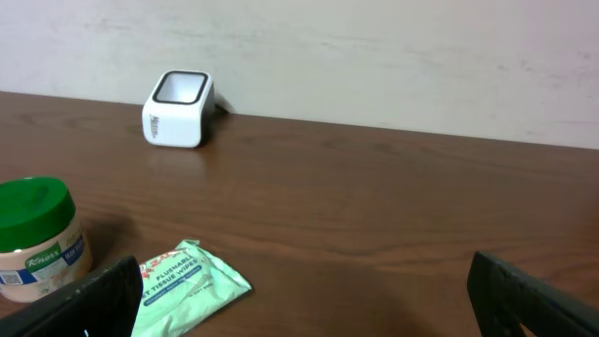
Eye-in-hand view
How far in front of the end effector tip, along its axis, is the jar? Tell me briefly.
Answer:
Around 11.2 centimeters to go.
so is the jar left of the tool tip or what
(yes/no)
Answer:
Yes.
